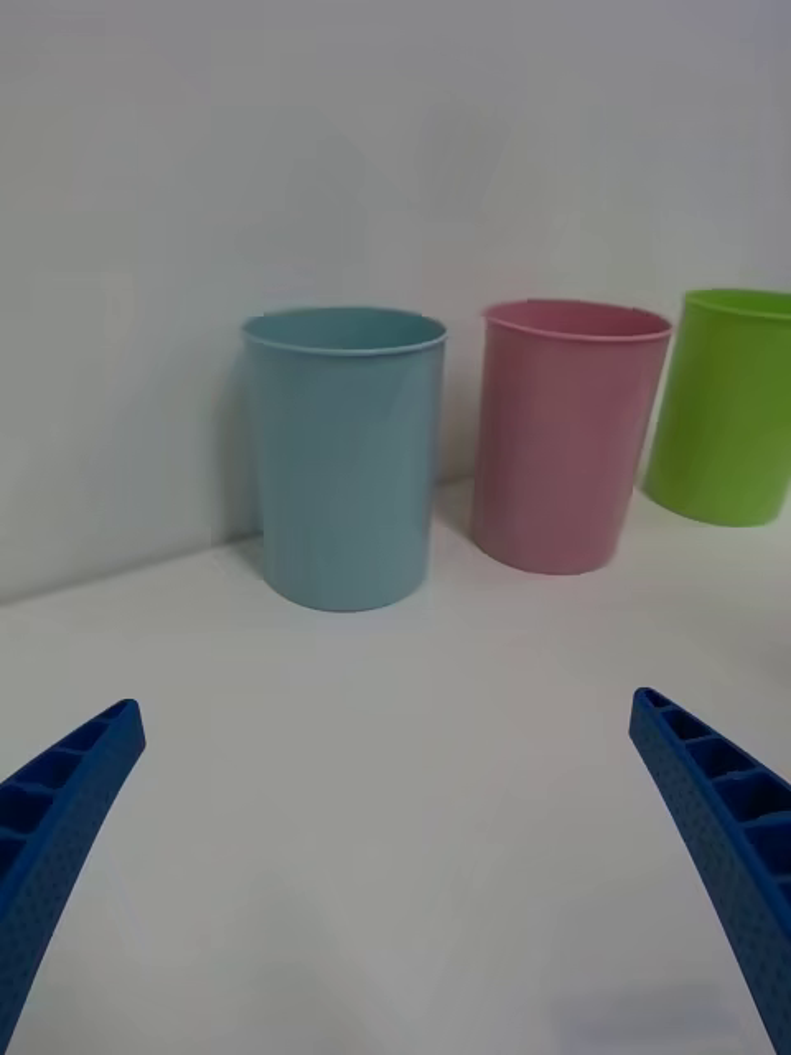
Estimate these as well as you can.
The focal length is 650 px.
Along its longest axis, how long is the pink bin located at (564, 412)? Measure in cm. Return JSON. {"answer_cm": 26.7}
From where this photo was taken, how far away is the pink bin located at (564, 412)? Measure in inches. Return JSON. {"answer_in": 21.0}
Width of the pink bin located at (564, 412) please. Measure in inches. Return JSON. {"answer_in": 5.7}
